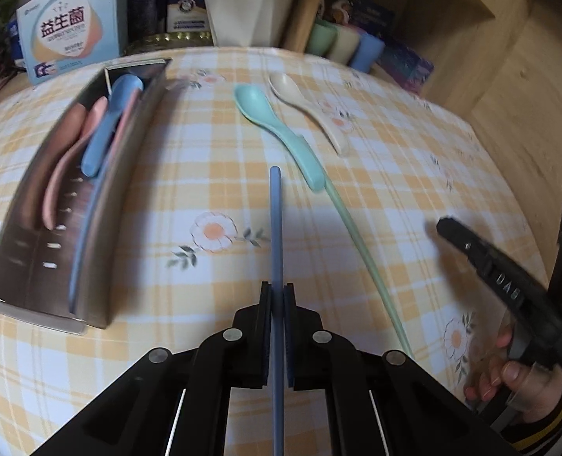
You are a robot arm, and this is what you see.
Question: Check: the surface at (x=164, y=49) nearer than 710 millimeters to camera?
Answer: Yes

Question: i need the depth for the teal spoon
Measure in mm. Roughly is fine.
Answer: About 211 millimeters

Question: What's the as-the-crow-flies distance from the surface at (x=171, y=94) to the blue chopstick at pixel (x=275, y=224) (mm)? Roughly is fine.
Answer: About 221 millimeters

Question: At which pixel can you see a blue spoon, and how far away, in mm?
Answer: (x=107, y=131), 165 millimeters

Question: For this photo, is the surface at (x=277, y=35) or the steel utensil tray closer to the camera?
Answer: The steel utensil tray

